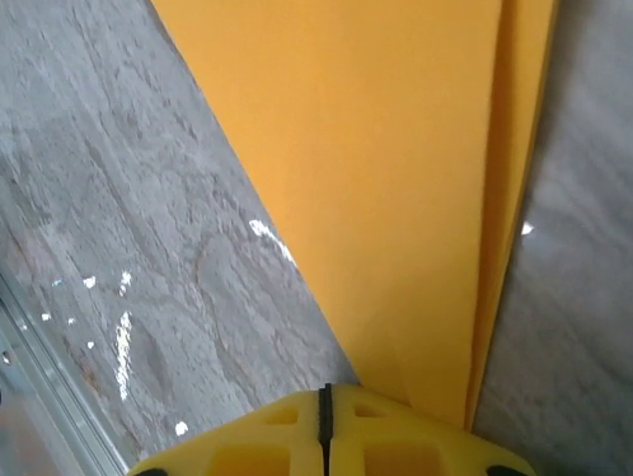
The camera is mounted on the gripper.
The depth at the point at [243, 395] is 0.123 metres.
A straight line from the point at [465, 52] to the point at [235, 215] would be 0.060 metres long.
Given the point at [111, 211] and the point at [465, 52], the farther one from the lens is the point at [111, 211].
Along the camera's viewing axis, the point at [10, 348] is 0.332 metres out.
From the viewpoint of this photo, the point at [352, 134] is 0.069 metres away.
The estimated depth of the point at [305, 250] from the camera is 0.085 metres.
The depth of the point at [235, 215] is 0.101 metres.
